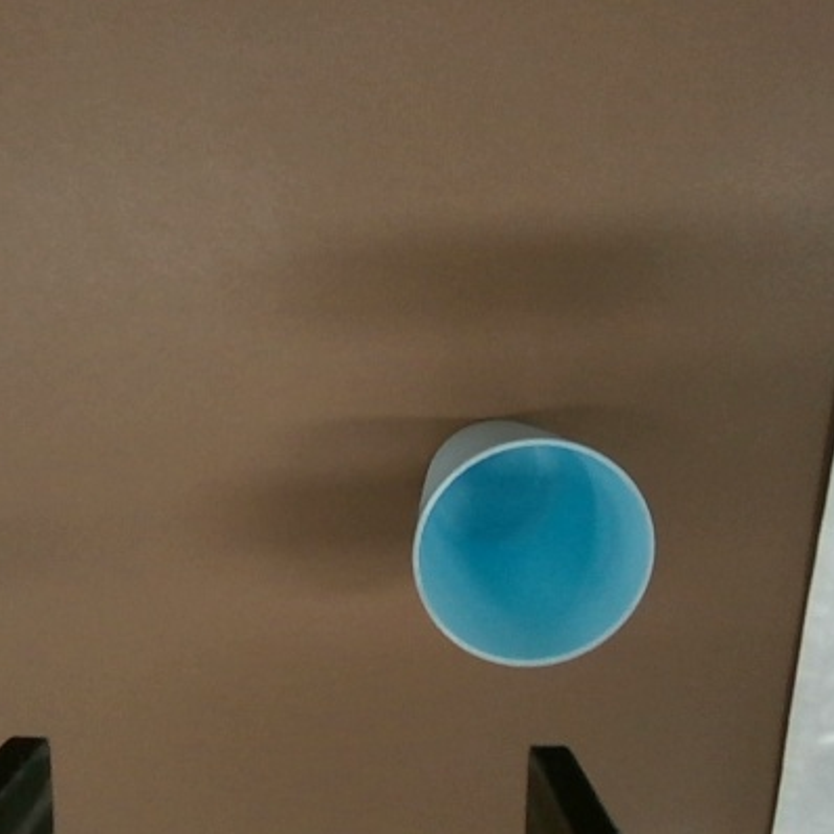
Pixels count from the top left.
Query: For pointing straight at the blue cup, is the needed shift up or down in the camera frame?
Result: up
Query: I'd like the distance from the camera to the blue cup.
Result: about 334 millimetres
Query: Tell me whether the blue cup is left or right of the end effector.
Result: right
